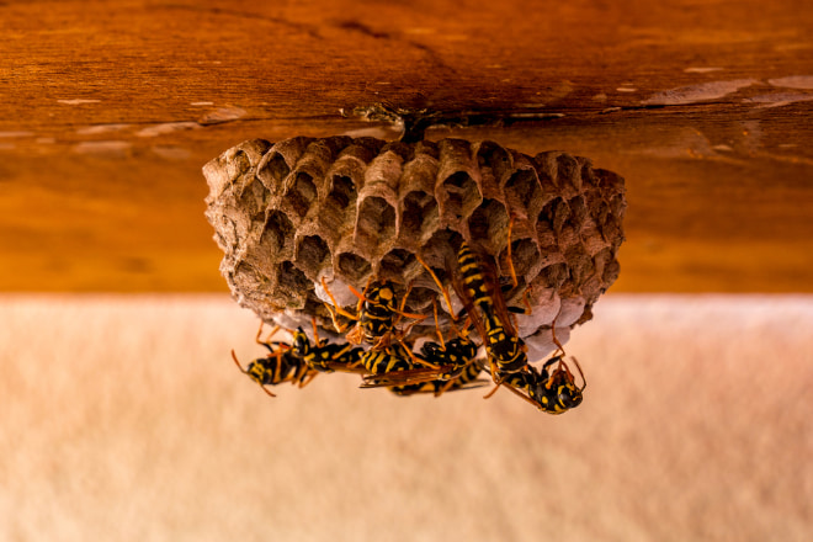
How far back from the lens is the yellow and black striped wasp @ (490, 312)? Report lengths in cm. Around 12.8cm.
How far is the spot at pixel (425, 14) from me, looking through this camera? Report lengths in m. 0.104m from the camera.
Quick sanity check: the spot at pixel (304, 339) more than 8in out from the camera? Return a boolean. false
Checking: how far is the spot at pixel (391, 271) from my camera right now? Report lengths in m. 0.129m or so.
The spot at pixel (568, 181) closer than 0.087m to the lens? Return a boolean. false
